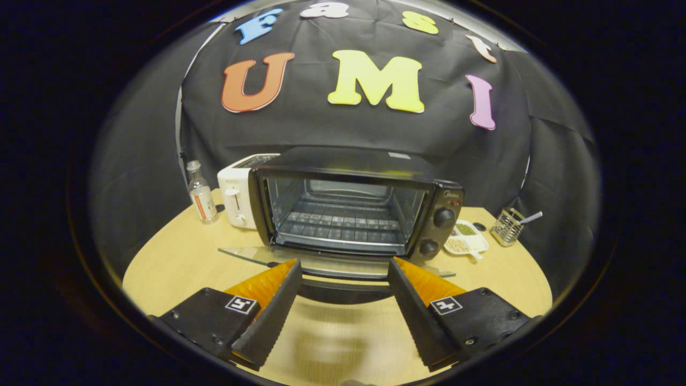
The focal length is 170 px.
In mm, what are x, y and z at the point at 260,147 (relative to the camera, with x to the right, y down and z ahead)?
(-325, -208, 561)

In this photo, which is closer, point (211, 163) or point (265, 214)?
point (265, 214)

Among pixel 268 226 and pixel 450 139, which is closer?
pixel 268 226

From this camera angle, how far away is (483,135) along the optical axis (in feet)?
1.725

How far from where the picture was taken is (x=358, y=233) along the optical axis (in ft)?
1.138

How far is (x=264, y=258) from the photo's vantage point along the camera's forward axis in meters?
0.294

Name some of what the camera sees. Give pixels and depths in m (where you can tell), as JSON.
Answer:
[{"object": "white divided dish", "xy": [464, 238], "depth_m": 0.363}, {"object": "white toaster", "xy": [239, 196], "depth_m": 0.321}, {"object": "wire holder", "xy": [506, 226]}, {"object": "black toaster oven", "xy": [354, 206], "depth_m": 0.447}, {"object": "wooden table", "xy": [177, 263]}, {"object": "small clear bottle", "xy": [201, 193]}]

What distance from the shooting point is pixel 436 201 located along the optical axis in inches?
9.06

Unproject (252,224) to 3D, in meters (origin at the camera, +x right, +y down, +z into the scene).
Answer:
(-0.224, 0.078, 0.357)

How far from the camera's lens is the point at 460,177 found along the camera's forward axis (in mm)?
618

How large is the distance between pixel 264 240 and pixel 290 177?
0.510 ft

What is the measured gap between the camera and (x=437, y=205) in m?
0.232

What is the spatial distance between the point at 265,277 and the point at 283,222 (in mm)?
230

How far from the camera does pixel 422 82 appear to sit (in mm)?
473

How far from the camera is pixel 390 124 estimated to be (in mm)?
548

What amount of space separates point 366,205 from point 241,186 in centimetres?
31.1

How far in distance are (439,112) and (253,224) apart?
73.9 centimetres

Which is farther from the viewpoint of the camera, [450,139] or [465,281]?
[450,139]
